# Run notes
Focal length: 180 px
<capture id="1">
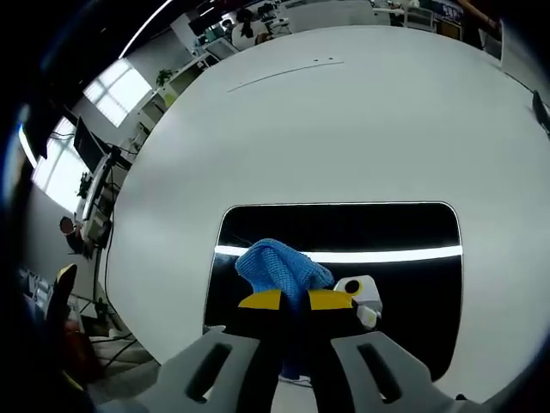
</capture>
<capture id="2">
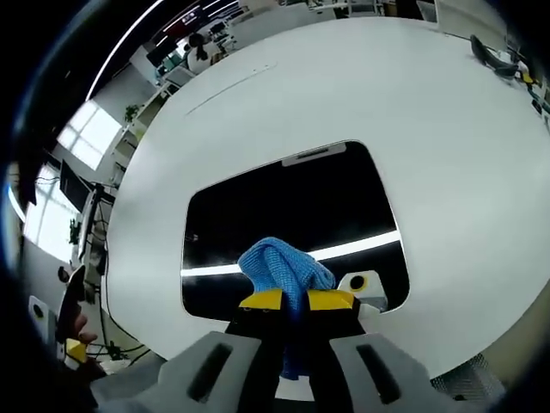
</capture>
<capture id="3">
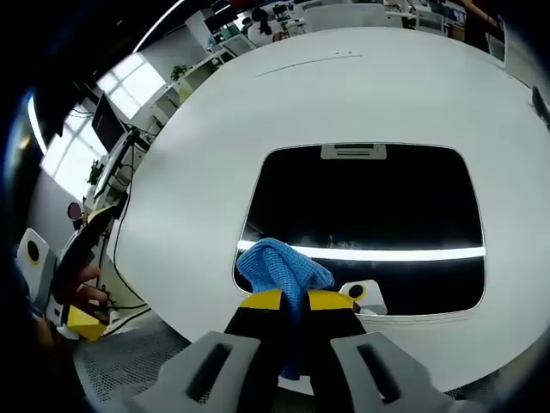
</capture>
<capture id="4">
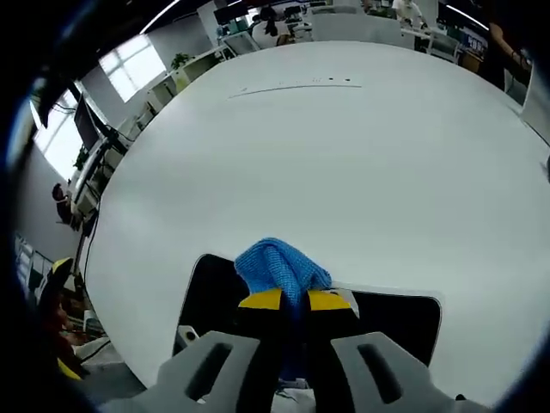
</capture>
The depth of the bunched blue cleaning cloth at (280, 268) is 10.8 cm.
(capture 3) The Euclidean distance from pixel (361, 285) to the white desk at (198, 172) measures 27.7 cm.
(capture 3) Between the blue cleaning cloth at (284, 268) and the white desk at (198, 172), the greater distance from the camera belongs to the white desk.
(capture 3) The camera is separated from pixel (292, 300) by 9.5 cm.
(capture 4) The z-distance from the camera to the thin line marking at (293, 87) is 30.6 cm.
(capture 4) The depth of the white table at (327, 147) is 20.4 cm.
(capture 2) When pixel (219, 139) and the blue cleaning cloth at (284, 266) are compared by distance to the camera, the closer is the blue cleaning cloth at (284, 266).
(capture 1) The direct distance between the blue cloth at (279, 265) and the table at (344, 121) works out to 18.4 cm.
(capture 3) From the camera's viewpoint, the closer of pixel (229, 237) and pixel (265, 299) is pixel (265, 299).
